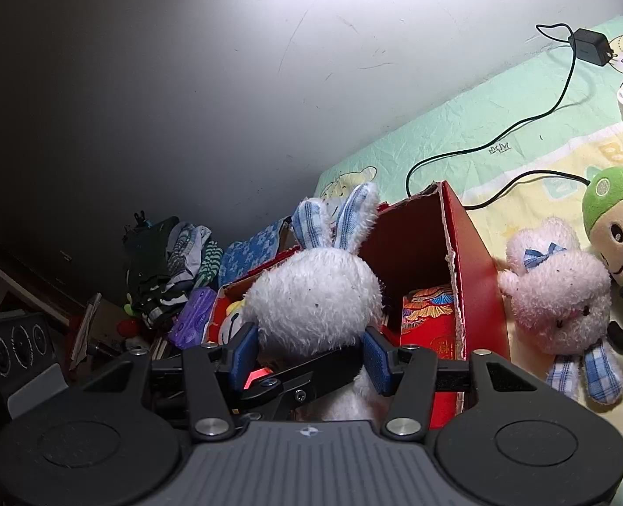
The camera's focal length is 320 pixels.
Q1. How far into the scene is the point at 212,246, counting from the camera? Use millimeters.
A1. About 890 mm.

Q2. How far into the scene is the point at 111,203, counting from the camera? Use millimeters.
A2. About 983 mm.

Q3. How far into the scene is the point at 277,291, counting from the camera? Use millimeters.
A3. About 137 mm.

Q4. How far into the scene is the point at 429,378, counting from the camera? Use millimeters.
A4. About 76 mm.

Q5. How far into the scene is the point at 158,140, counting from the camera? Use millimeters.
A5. About 738 mm.

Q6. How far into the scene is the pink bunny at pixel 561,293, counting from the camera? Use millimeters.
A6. About 169 mm.

